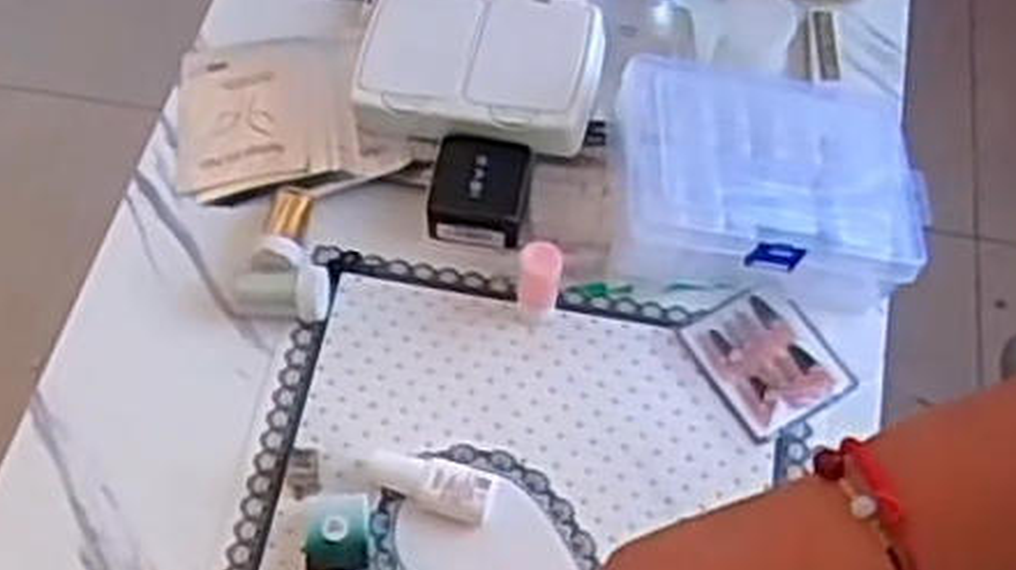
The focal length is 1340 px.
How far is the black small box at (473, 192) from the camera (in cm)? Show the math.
Edges: (487, 138), (472, 240)
Physical size ≈ 6.0 cm
Apparent size = √((487 - 472)² + (240 - 138)²) = 103 px
Distance = focal length × physical size / apparent size = 1340 × 6.0 / 103 = 78.1 cm
